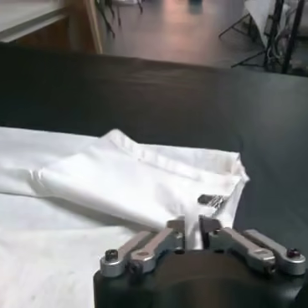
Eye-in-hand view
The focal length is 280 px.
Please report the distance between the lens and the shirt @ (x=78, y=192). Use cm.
roughly 29.0 cm

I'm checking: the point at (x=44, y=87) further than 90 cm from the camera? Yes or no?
no

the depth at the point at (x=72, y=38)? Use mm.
roughly 1243 mm

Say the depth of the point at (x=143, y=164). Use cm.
roughly 32.7 cm

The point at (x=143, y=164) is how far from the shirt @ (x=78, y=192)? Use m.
roughly 0.080 m

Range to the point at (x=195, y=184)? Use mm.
roughly 296 mm

